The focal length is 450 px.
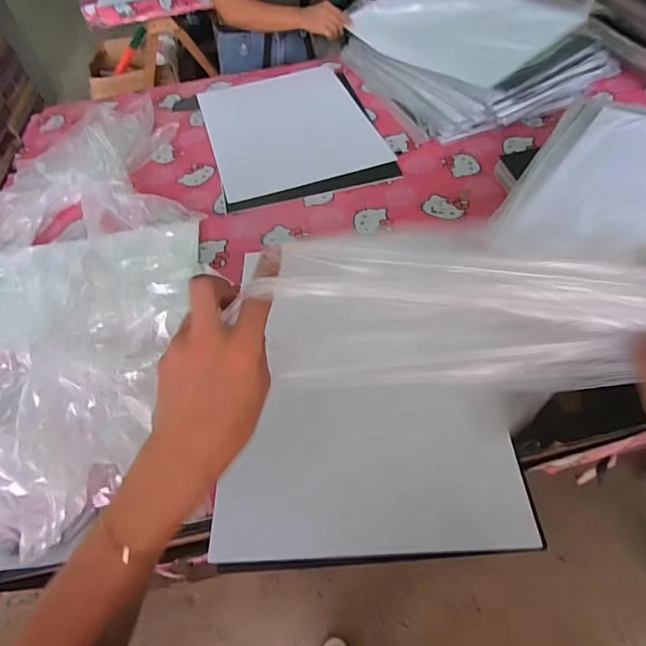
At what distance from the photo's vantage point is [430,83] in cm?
113.2

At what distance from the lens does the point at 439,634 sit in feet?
4.018

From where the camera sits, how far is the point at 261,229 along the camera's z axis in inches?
35.31

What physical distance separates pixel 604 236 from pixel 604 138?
0.815ft

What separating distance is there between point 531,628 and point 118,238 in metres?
1.404

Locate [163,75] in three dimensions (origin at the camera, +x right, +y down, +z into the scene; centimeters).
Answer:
(-86.2, -133.4, 240.8)

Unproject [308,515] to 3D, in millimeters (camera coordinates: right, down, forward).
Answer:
(-19, 254, 600)

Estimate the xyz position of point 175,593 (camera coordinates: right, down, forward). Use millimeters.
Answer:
(-398, 732, 1244)

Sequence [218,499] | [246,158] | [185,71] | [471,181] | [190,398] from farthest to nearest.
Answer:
[185,71] → [246,158] → [471,181] → [218,499] → [190,398]

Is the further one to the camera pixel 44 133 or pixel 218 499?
pixel 44 133

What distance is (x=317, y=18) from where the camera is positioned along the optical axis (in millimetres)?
1276

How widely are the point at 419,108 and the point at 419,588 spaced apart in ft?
4.208

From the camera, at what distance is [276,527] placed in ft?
1.920

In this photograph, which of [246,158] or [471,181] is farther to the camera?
[246,158]

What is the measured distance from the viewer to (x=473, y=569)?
4.190 ft

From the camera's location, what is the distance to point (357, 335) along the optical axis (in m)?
0.636

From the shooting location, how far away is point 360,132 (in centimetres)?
108.5

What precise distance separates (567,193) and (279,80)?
3.046ft

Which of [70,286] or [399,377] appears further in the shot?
[70,286]

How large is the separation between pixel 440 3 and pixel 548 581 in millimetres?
1653

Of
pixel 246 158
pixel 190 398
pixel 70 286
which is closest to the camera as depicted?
pixel 190 398

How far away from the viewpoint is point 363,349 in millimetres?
635

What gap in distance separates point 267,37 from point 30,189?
3.031 feet
